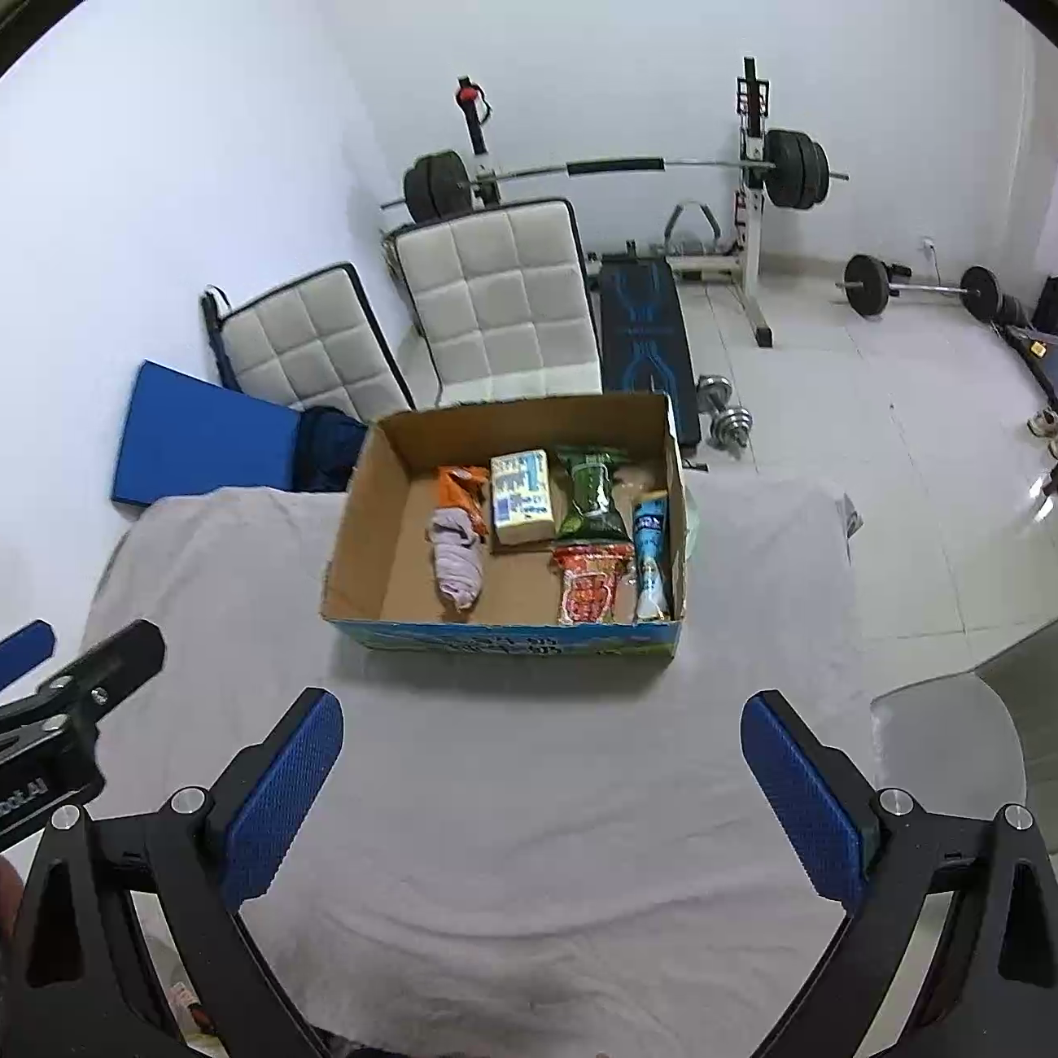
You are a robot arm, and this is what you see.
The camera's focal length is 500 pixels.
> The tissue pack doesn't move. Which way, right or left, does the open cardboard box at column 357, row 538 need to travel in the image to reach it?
right
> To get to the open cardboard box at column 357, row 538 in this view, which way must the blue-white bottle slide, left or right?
left
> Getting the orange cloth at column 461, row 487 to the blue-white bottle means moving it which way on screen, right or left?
right
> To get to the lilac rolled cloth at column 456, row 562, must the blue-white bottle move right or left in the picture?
left
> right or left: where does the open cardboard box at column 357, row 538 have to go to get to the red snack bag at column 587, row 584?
right
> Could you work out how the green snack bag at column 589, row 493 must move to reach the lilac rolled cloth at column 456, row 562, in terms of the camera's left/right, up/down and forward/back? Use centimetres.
left 15.7, down 8.2, back 0.3
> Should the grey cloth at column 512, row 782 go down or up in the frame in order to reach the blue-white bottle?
up
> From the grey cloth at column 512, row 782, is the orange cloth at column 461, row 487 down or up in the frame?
up
